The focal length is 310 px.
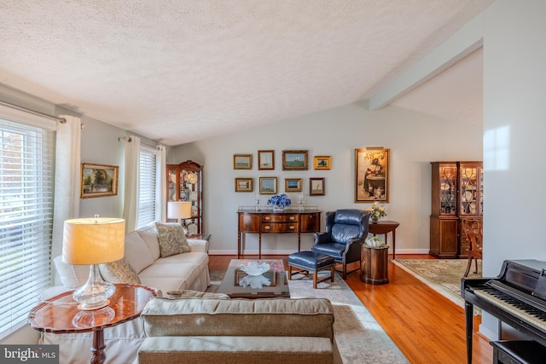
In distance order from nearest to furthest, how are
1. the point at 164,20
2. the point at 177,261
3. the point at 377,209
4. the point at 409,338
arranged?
1. the point at 164,20
2. the point at 409,338
3. the point at 177,261
4. the point at 377,209

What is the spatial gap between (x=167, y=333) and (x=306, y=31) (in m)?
2.36

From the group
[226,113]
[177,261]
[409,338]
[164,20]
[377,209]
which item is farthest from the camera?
[377,209]

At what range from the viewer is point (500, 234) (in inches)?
108

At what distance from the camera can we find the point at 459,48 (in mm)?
3275

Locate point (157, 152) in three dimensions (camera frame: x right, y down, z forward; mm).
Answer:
(-1943, -502, 5141)

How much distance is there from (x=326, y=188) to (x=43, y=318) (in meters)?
5.02

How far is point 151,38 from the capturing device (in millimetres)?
1973

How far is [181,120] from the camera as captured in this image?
426cm

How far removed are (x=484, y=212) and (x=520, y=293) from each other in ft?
3.67

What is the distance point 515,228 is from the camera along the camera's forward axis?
8.41ft

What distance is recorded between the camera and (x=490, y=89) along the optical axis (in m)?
2.86

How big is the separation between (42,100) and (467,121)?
22.4ft

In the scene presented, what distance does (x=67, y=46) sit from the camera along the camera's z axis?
185 centimetres

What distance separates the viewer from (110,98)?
2855 mm

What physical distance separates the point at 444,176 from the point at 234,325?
5.68 metres

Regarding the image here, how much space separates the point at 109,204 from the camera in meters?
3.75

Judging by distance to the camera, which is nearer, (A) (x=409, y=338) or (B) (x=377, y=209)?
(A) (x=409, y=338)

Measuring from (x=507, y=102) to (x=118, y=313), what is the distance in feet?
11.3

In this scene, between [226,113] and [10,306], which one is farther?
[226,113]

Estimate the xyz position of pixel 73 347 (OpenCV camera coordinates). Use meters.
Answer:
(-1.48, 1.23, 2.27)

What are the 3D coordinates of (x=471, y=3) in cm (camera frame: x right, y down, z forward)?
(177, -159, 273)

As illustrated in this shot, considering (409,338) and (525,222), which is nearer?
(525,222)
